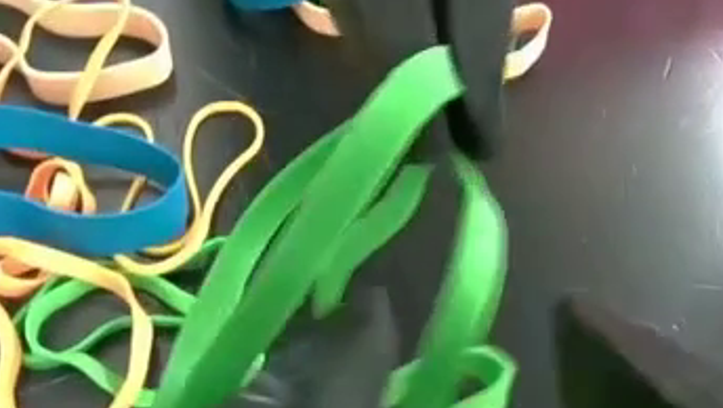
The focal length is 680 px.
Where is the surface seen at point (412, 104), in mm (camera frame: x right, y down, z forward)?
(6, -12, 80)

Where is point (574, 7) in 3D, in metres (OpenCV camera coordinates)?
(0.107, -0.099, 0.336)

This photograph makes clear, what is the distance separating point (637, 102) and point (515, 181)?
81 mm

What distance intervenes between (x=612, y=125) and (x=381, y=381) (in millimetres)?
233

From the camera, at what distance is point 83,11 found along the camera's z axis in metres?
0.28

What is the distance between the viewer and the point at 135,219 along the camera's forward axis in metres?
0.22

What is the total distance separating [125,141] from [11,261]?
50 millimetres

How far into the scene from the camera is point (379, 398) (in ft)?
0.29

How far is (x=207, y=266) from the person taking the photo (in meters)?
0.23

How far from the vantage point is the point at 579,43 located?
31.9cm

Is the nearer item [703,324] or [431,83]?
[431,83]

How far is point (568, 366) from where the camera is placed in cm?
9.1

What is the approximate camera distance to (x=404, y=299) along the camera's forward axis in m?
0.23

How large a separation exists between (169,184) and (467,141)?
0.17 meters

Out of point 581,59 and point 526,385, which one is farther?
point 581,59

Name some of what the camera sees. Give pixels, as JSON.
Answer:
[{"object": "green rubber band", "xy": [343, 194]}]

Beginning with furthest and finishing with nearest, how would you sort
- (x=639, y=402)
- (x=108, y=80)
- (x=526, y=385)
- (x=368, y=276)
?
(x=108, y=80) → (x=368, y=276) → (x=526, y=385) → (x=639, y=402)

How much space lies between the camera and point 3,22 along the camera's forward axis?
29.3 centimetres
